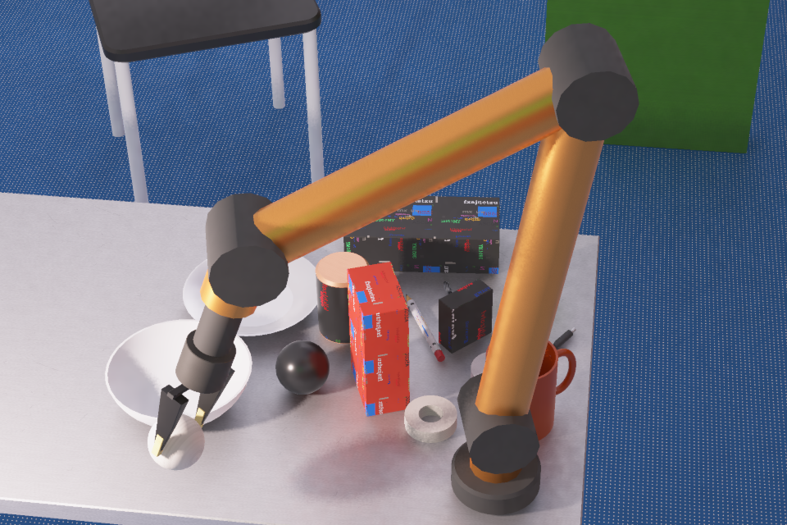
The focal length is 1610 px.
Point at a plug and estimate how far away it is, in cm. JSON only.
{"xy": [564, 338], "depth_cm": 219.7}
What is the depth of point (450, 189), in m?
3.523
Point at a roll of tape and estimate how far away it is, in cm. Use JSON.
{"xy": [430, 428], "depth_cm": 205.5}
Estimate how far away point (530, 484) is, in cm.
195.9
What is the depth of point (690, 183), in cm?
352.6
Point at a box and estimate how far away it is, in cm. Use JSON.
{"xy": [379, 338], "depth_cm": 201.7}
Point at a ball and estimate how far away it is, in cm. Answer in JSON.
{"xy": [302, 367], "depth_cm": 208.7}
